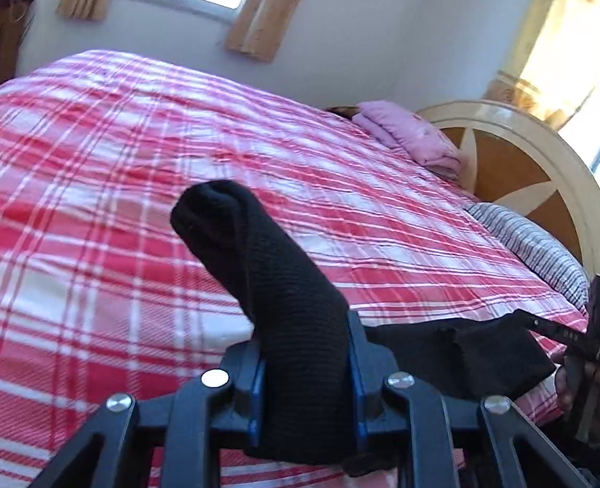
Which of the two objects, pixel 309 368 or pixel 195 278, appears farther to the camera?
pixel 195 278

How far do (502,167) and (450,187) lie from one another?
35.3 cm

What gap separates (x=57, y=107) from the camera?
0.409 m

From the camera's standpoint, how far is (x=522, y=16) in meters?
1.182

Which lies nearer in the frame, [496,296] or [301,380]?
[301,380]

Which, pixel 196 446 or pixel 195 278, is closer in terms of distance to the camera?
pixel 196 446

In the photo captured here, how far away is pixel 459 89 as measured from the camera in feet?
5.438

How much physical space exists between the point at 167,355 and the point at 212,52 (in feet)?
7.430

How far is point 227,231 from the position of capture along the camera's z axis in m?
0.125

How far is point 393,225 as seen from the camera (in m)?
0.635

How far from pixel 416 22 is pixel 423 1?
0.242 metres

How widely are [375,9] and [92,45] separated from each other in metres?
2.119

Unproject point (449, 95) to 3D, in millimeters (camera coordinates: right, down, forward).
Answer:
(951, -945, 1732)

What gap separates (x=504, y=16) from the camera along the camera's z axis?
1303mm

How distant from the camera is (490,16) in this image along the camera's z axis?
139.5 cm

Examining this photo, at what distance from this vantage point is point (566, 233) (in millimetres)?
1021

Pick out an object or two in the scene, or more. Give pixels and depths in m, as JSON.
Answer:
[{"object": "black knit pants", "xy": [287, 298], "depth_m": 0.109}, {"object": "plaid bed", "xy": [55, 203], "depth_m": 0.267}]

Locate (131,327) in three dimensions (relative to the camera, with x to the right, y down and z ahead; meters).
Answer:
(-0.131, 0.066, 0.221)
